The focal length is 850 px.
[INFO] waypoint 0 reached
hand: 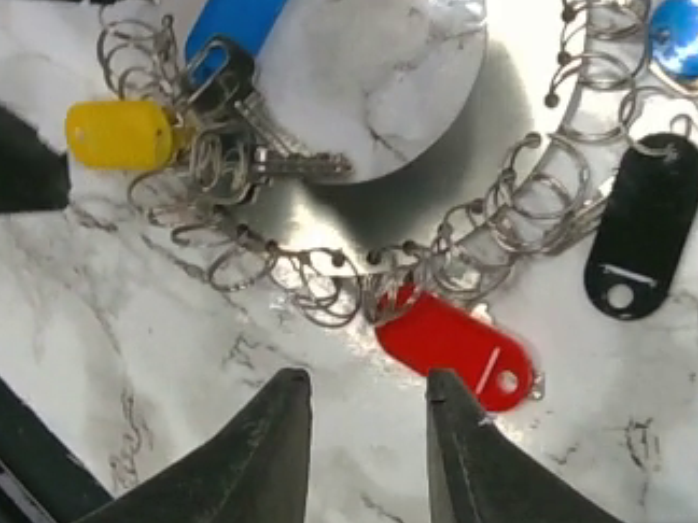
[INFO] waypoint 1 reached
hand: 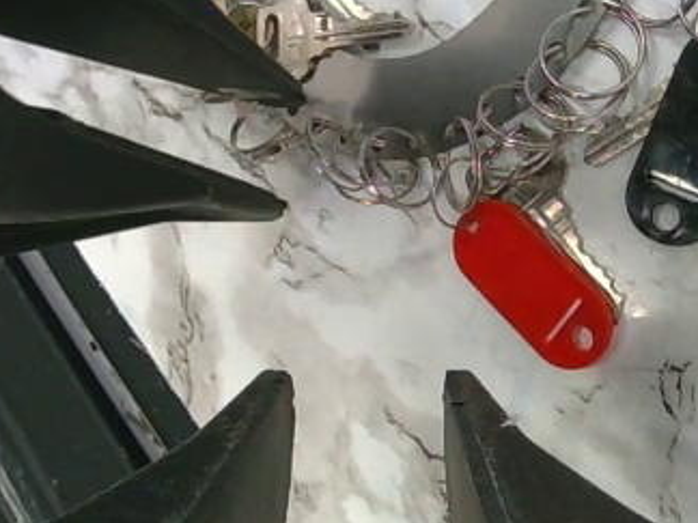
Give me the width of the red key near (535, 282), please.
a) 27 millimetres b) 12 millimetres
a
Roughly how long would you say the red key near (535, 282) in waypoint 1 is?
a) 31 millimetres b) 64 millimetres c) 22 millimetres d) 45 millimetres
d
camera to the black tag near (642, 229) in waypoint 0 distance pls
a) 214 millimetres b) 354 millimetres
a
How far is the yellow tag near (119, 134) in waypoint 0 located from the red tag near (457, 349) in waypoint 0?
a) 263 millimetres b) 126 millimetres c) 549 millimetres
b
